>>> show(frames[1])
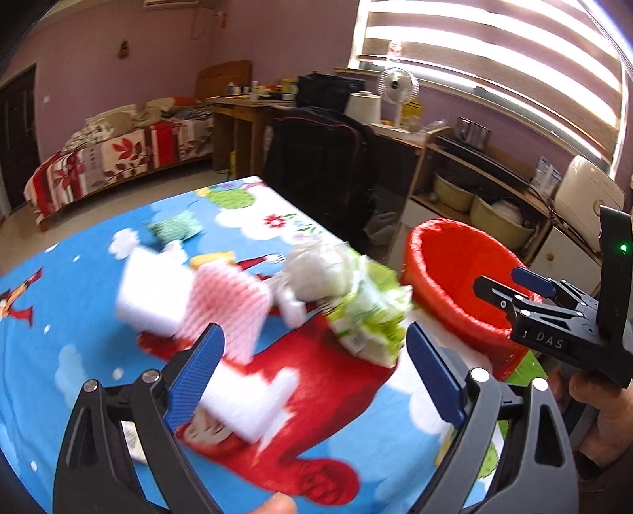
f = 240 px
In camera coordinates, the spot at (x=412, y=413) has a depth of 18.5cm.
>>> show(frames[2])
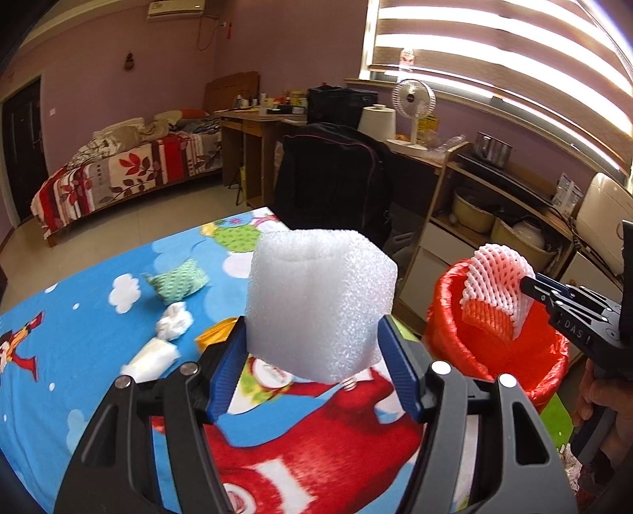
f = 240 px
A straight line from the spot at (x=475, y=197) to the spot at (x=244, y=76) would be 218.8cm long.
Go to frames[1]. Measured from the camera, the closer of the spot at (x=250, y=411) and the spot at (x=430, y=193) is the spot at (x=250, y=411).
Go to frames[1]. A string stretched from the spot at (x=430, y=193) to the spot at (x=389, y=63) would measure 74.9cm.
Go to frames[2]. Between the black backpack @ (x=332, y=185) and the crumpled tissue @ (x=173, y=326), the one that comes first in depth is the crumpled tissue.
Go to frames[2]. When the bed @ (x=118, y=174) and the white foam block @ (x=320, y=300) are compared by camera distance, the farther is the bed.
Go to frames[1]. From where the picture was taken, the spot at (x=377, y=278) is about 26.0cm away.
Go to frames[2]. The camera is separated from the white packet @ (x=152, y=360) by 19.7cm.
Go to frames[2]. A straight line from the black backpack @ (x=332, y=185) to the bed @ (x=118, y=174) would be 178.2cm long.
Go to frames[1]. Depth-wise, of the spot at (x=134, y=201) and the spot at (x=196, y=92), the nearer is the spot at (x=134, y=201).
